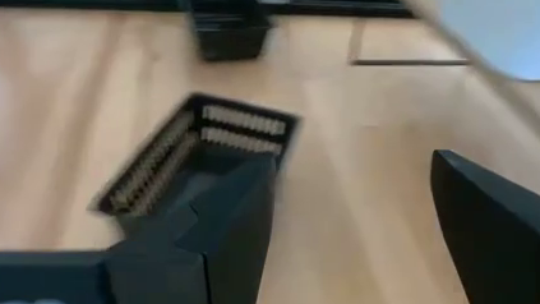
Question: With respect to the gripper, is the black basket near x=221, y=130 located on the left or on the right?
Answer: Left.

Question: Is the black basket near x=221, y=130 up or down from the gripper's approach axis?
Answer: Down.

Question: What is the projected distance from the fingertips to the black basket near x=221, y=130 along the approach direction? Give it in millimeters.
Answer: About 258 mm.

